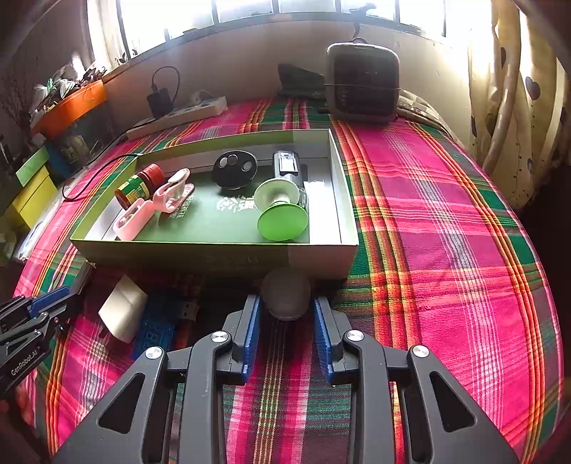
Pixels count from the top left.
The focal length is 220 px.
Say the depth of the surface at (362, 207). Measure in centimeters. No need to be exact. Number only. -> 17
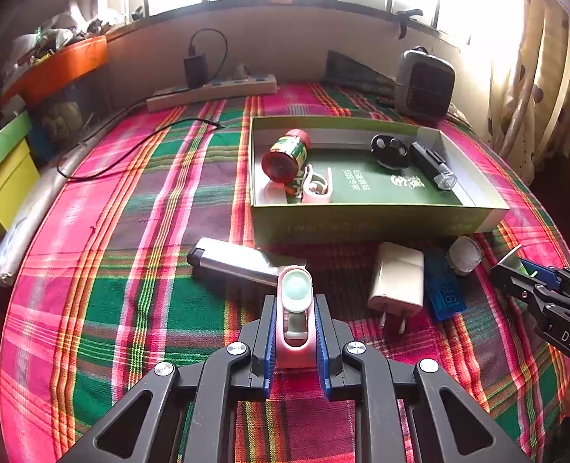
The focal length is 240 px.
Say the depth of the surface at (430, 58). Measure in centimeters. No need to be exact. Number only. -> 27
